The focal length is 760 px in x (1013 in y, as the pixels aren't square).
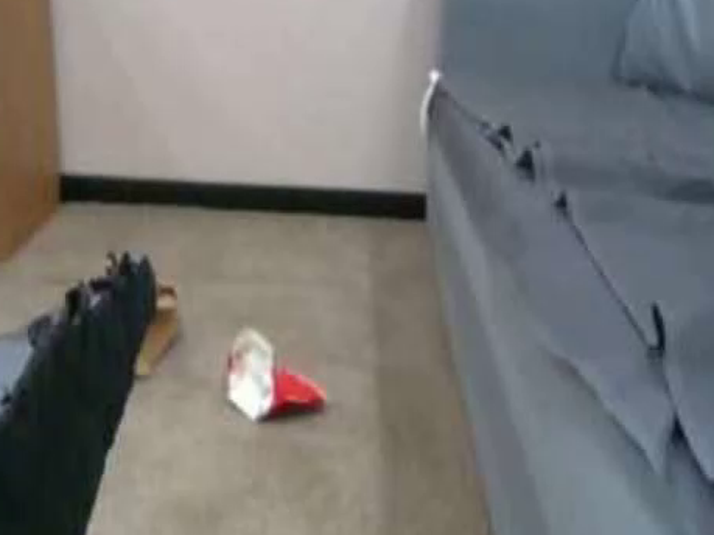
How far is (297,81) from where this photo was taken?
1.700 meters

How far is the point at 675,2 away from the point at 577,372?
1.046 m

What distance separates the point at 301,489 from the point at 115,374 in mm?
845

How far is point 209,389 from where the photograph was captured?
1110mm

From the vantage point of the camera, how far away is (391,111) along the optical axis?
171.8 cm

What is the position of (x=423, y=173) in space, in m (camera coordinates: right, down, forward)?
(0.157, -0.163, 1.754)

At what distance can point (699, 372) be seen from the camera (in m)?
0.411

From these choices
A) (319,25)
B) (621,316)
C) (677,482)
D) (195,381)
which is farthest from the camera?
(319,25)

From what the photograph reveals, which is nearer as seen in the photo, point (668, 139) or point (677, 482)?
point (677, 482)

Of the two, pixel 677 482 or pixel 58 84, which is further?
pixel 58 84

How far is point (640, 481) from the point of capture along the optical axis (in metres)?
0.374

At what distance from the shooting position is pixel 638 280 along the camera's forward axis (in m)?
0.526

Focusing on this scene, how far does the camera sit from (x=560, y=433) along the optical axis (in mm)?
465

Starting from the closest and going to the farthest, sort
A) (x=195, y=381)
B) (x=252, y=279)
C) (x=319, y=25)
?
(x=195, y=381) → (x=252, y=279) → (x=319, y=25)

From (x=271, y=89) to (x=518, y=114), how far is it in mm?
812

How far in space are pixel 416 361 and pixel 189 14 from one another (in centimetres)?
82.3

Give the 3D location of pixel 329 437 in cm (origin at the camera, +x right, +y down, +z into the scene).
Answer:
(-3.6, 17.1, 102.3)

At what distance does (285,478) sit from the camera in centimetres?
94.7

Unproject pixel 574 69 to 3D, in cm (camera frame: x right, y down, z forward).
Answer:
(44.1, -30.1, 151.5)

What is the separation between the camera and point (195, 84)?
1697 millimetres

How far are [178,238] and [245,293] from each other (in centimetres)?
26.7

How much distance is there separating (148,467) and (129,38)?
94.1 cm

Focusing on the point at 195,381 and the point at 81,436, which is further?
the point at 195,381
